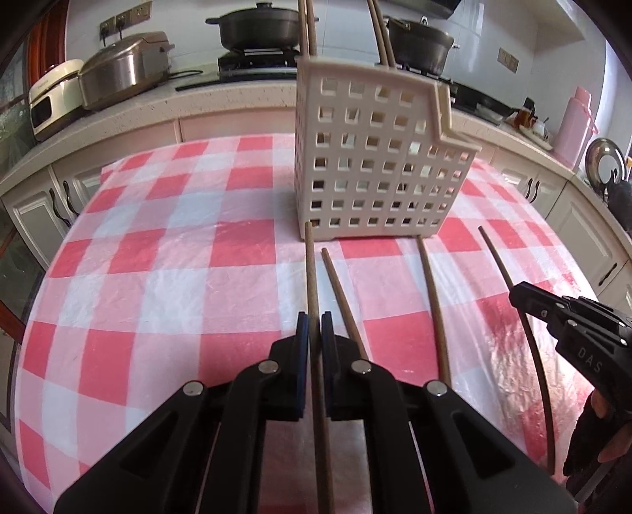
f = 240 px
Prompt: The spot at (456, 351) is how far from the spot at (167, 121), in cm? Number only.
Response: 50.7

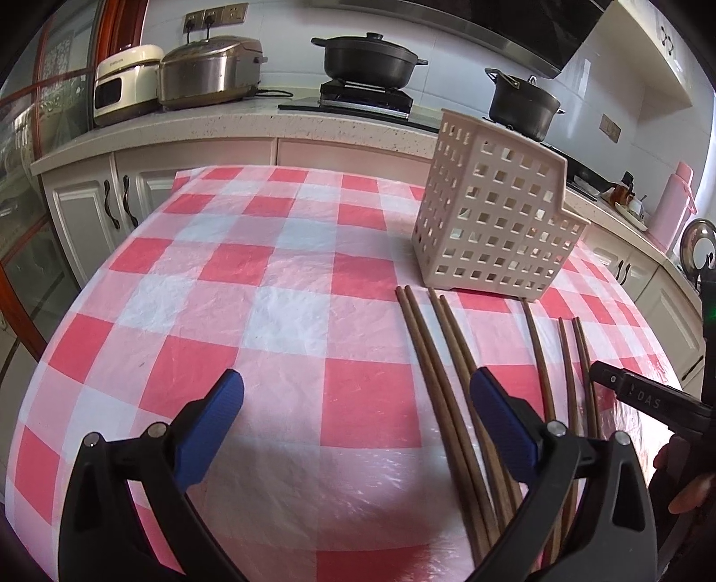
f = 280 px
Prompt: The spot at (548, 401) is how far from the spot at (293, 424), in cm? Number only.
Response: 18.1

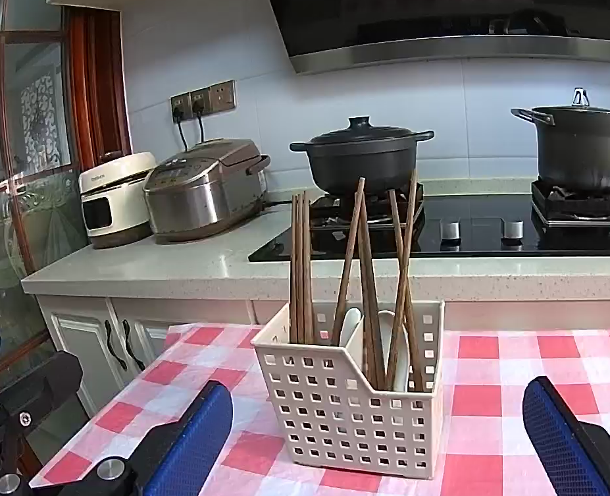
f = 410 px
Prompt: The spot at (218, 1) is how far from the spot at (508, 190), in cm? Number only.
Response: 106.1

